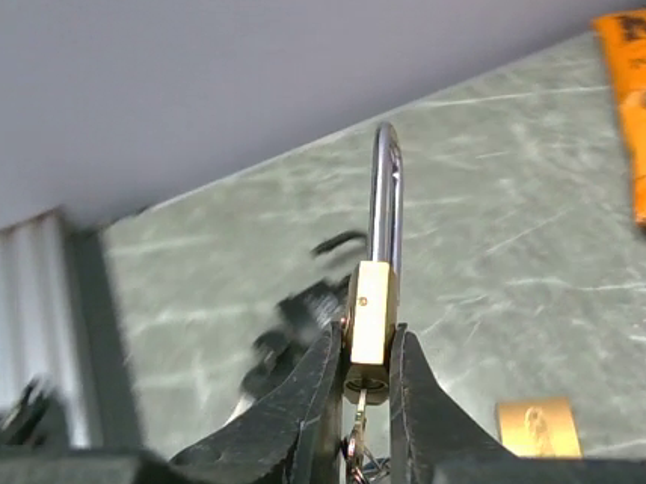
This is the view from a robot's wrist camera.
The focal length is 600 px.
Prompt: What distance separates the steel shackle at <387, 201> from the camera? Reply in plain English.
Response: Its depth is about 0.160 metres.

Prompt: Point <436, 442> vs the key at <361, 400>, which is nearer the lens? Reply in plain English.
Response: The closer one is point <436, 442>.

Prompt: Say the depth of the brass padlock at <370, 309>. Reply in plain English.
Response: Depth: 0.134 metres.

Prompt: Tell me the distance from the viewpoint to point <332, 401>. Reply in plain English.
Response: About 0.108 metres.

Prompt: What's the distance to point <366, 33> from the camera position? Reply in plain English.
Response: Maybe 0.570 metres.

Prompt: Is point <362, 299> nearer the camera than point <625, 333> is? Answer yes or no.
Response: Yes

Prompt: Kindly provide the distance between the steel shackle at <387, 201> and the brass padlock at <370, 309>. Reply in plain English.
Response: ~0.038 metres

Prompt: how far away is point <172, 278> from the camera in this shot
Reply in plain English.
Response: The camera is 0.541 metres from point <172, 278>.

